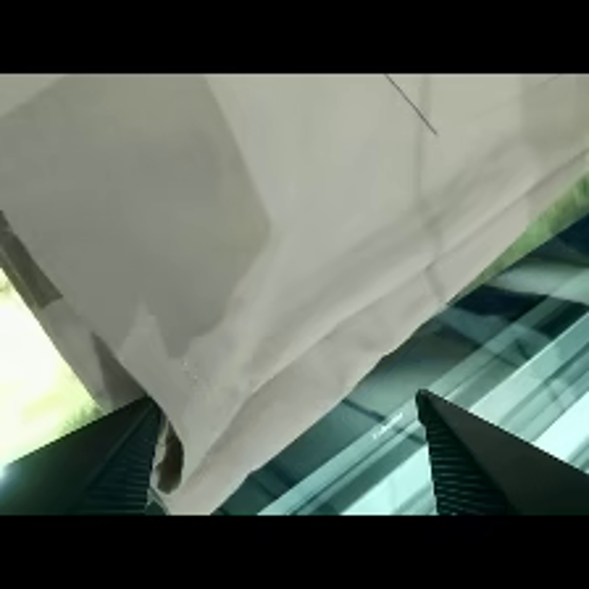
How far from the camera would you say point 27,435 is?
19.5 centimetres

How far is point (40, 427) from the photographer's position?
0.644 feet

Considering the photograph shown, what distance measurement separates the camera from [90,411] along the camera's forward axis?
0.666 ft
